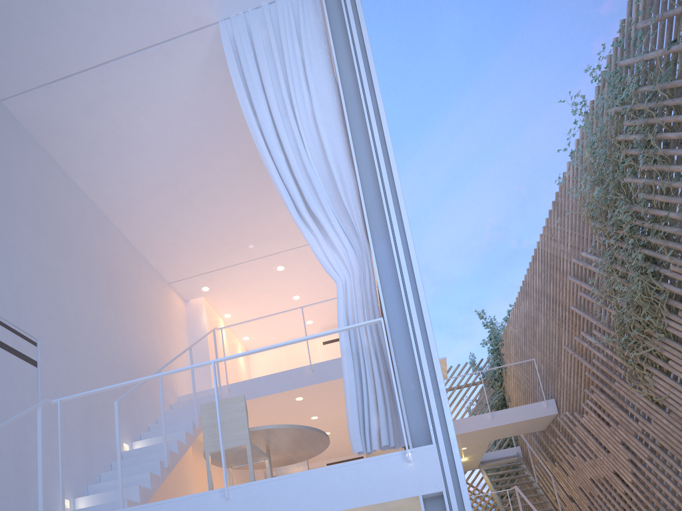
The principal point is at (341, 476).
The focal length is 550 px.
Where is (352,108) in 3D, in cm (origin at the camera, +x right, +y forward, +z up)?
(5, 231, 155)

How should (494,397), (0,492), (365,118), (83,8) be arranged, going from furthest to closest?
(494,397) → (83,8) → (0,492) → (365,118)

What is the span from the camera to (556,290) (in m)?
5.20

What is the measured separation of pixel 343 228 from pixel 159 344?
232cm

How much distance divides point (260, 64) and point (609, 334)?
10.3 feet

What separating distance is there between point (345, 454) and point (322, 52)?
3.78m

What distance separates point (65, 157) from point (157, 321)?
1188mm

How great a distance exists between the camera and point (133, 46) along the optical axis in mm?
2703

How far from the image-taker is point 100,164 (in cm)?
332

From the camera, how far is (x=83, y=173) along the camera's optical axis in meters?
3.36

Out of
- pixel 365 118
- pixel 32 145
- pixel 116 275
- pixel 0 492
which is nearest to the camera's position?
pixel 365 118

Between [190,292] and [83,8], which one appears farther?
[190,292]

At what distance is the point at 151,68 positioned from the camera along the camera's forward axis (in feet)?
9.23

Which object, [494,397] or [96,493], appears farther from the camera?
[494,397]

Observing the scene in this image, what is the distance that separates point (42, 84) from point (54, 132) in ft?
0.88

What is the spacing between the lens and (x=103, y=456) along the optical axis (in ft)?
10.2

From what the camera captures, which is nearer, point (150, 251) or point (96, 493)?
point (96, 493)

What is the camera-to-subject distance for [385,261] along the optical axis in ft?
6.95

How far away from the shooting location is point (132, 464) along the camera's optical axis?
3.15 m

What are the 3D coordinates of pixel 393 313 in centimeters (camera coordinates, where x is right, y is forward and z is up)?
(20, 206, 61)

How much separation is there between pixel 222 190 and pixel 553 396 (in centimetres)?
383

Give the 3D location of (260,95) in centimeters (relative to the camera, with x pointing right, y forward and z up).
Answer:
(-37, 249, 173)

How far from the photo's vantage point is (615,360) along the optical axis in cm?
425
